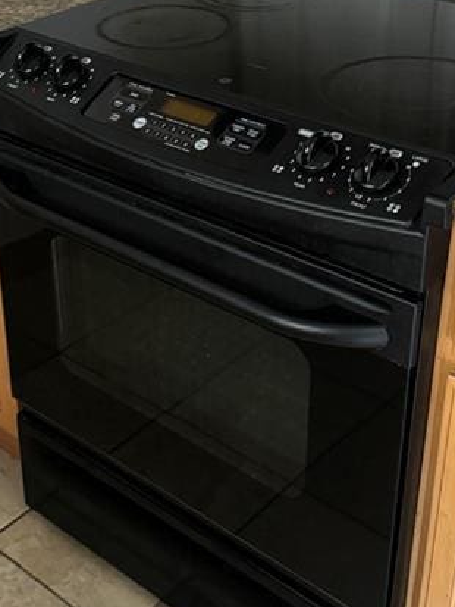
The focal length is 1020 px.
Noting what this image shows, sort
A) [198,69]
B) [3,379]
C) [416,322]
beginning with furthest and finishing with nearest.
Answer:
[3,379] > [198,69] > [416,322]

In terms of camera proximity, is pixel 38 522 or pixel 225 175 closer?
pixel 225 175

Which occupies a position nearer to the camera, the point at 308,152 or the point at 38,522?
the point at 308,152

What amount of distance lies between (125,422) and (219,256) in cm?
44

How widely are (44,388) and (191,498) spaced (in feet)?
1.05

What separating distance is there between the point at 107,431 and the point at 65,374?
0.37 feet

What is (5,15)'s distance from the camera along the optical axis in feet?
5.07

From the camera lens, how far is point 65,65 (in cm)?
137

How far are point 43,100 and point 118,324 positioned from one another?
341 mm

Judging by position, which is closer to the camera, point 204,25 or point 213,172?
point 213,172

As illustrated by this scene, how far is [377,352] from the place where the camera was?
3.83 ft

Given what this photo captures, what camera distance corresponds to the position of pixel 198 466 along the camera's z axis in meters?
1.50

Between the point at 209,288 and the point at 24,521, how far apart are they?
32.1 inches

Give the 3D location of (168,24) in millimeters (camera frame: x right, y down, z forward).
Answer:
(-90, -421, 1518)

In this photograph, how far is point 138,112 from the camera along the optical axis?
1297mm

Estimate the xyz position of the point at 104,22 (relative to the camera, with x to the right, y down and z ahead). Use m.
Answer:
(-0.18, -0.42, 1.50)

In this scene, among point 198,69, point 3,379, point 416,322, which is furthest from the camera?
point 3,379

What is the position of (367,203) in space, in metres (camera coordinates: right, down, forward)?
(0.15, -0.11, 1.10)

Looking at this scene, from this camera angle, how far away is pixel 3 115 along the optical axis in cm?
145

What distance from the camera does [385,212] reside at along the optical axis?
1082mm

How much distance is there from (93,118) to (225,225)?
25 cm

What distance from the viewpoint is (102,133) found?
1.30m

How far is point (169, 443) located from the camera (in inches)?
60.0
